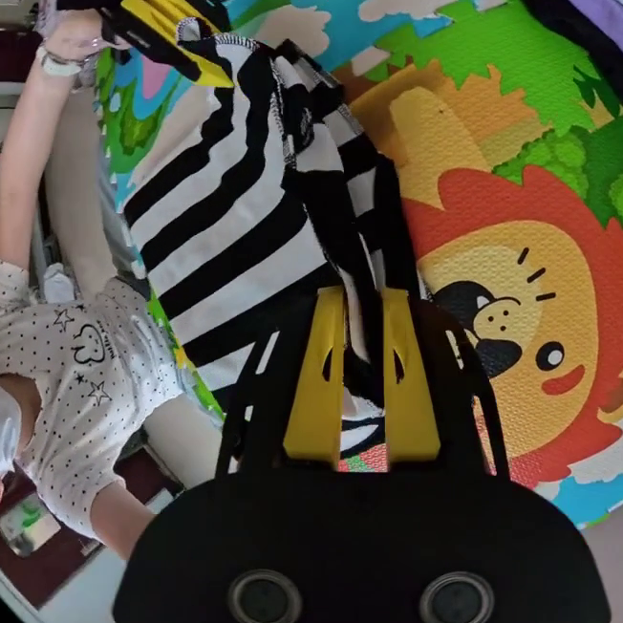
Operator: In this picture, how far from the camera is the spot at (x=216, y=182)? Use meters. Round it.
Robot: Estimated at 0.27m.
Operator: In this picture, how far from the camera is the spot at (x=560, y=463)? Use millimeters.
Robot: 195mm from the camera.
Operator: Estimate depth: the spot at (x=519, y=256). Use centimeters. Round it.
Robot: The depth is 18cm.
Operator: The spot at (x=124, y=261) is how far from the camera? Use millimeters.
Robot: 641mm from the camera.
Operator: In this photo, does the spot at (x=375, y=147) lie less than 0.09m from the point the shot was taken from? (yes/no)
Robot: No
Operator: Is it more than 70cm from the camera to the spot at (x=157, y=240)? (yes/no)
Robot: No
